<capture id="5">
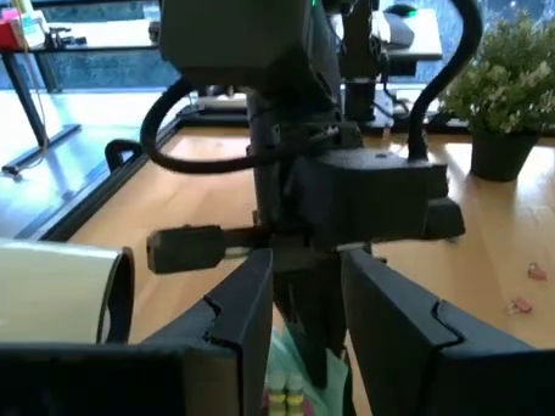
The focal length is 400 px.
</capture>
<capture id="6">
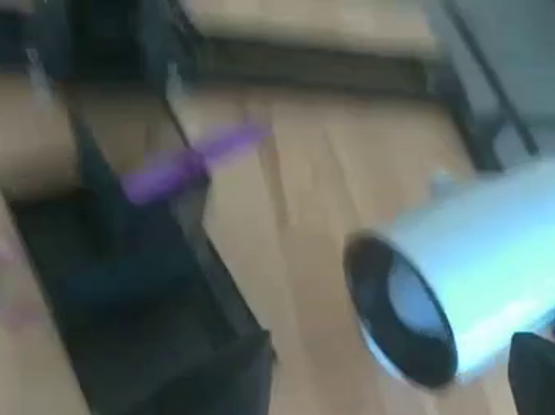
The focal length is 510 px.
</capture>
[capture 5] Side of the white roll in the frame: left.
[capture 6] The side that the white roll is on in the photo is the right.
